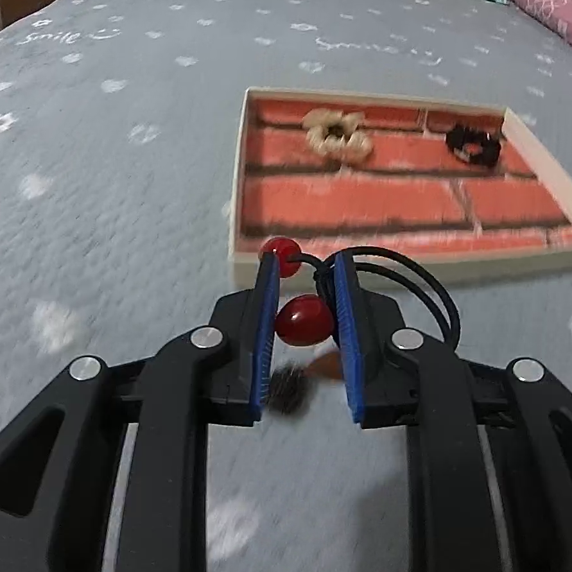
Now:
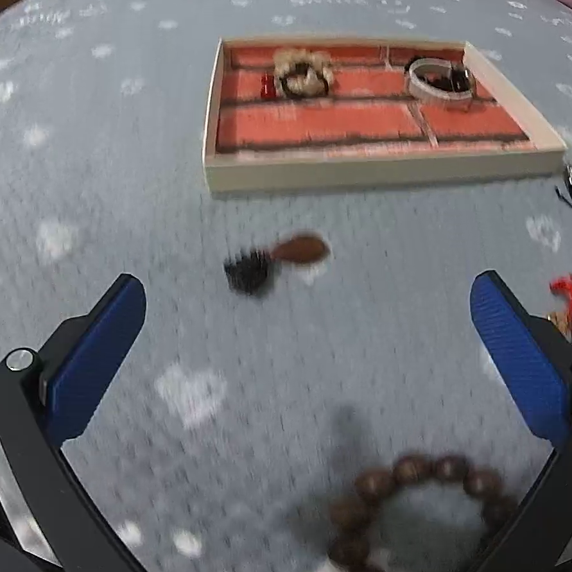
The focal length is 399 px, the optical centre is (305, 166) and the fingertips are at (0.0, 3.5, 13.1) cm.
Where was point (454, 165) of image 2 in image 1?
[504, 265]
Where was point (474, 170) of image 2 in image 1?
[521, 267]
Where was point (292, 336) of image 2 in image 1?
[331, 464]
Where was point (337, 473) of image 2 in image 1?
out of view
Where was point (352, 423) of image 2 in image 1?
[391, 555]
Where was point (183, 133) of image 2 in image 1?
[203, 201]
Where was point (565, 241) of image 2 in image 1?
out of view
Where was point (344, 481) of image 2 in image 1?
out of view
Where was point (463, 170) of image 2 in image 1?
[510, 268]
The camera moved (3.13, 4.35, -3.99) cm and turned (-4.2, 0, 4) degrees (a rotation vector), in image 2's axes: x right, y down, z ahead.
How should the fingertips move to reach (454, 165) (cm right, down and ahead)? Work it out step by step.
In image 1: (504, 265)
Lens distortion: too large to triangulate
Depth by eye ≈ 30.7 cm
Right of the camera ≈ 12.1 cm
Down from the camera ≈ -0.1 cm
Offset = (right, down, depth) - fingertips = (12.1, -0.1, 30.7) - (0.0, 3.5, 13.1) = (12.1, -3.6, 17.6) cm
Between the fingers? no
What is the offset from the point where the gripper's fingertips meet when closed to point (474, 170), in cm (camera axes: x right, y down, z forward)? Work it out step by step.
In image 1: (521, 267)
Lens distortion: too large to triangulate
Depth by eye ≈ 31.5 cm
Right of the camera ≈ 14.3 cm
Down from the camera ≈ 0.3 cm
Offset = (right, down, depth) - fingertips = (14.3, 0.3, 31.5) - (0.0, 3.5, 13.1) = (14.3, -3.2, 18.4) cm
Between the fingers? no
